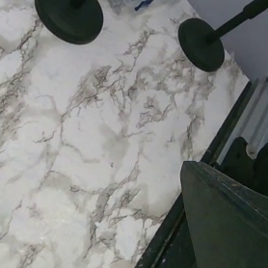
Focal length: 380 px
point (38, 154) observed depth	44.0cm.
point (38, 88) observed depth	47.1cm.
point (236, 149) observed depth	68.2cm.
